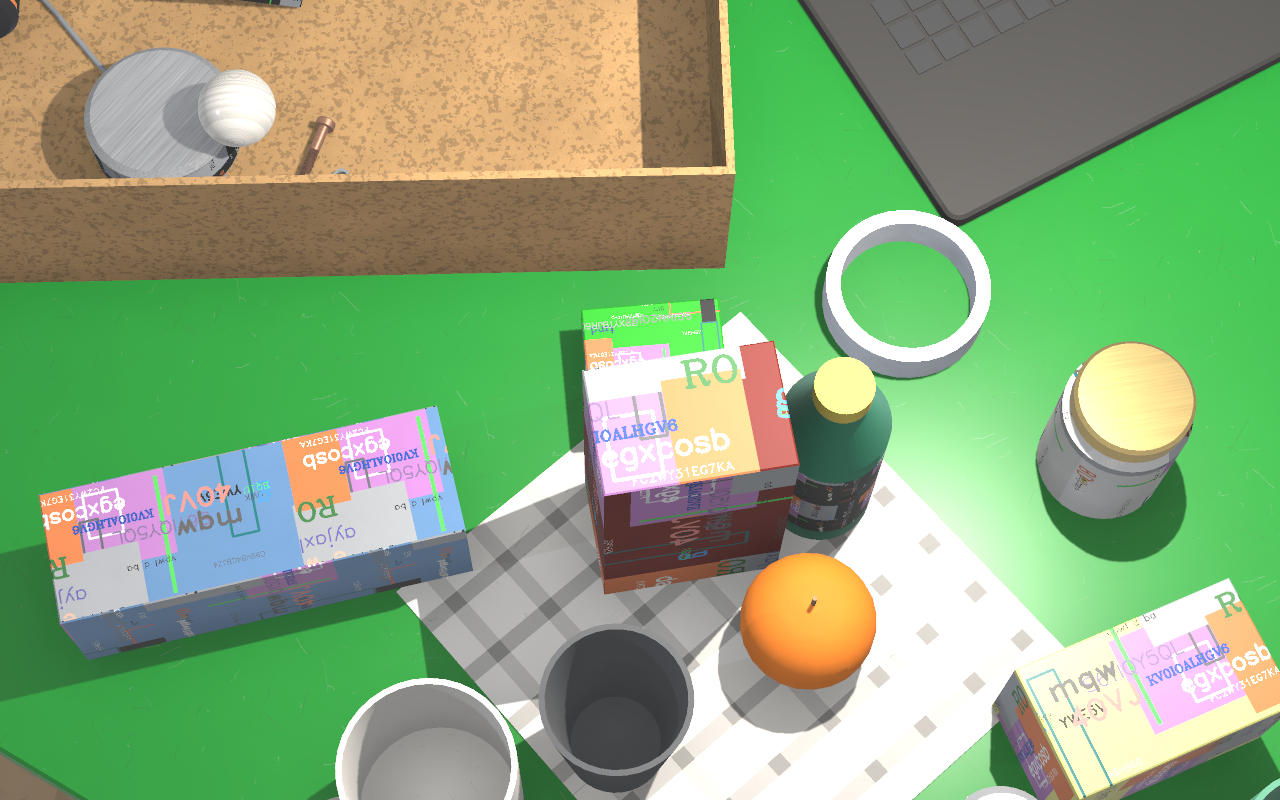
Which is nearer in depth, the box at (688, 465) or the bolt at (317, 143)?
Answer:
The box
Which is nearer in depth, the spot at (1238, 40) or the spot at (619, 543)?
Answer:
The spot at (619, 543)
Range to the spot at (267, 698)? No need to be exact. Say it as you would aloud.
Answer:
Four feet
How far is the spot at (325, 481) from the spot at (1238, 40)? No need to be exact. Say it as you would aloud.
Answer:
Two feet
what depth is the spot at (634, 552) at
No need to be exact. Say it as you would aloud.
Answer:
Four feet
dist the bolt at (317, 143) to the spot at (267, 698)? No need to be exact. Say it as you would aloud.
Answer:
One foot
